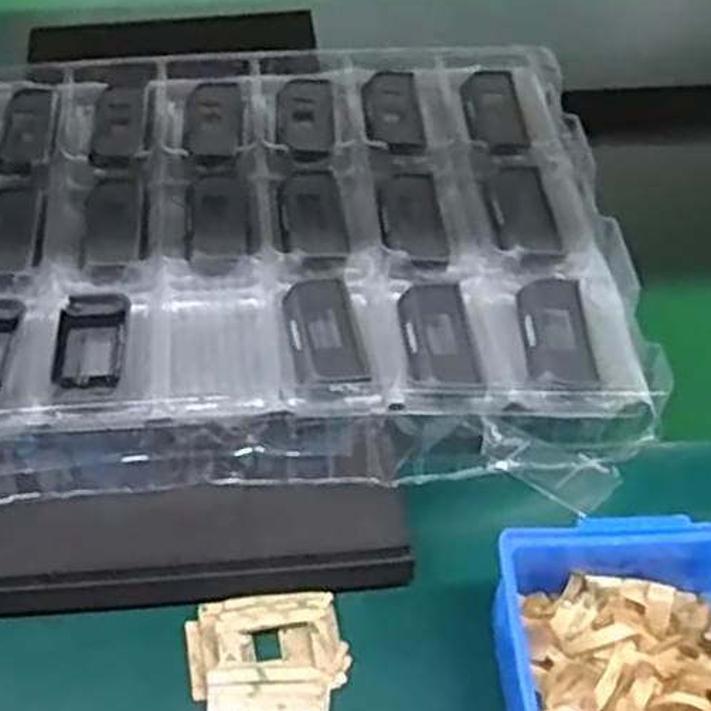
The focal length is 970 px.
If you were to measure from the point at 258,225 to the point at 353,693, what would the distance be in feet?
0.864

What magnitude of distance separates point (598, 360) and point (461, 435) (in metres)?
0.082

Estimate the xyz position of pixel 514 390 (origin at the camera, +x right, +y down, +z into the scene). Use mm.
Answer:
(79, 18, 497)

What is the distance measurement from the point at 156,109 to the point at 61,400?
0.243 meters

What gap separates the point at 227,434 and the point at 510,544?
15.0cm

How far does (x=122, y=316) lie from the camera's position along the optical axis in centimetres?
51.4

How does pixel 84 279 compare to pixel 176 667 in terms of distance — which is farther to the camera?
pixel 84 279

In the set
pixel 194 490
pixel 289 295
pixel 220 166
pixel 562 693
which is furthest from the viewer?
pixel 220 166

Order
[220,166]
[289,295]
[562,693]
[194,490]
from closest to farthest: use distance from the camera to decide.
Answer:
[562,693] → [194,490] → [289,295] → [220,166]

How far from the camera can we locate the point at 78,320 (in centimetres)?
51.1

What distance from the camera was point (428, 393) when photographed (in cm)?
48.8

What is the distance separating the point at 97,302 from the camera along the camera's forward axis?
1.716 ft

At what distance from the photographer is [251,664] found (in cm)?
44.3

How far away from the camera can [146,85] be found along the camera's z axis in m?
0.630

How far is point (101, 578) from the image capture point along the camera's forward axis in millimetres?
449

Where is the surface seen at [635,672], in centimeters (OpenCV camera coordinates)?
(11.5, 13.1, 40.6)

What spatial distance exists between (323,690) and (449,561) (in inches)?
3.75

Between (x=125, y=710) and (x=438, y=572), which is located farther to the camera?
(x=438, y=572)

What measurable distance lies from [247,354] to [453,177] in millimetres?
191

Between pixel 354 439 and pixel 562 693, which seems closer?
pixel 562 693

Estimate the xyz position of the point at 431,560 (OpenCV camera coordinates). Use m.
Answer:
(0.038, 0.103, 0.491)

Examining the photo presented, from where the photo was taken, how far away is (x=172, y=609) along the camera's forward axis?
462mm

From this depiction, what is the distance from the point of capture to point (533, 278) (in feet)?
1.837
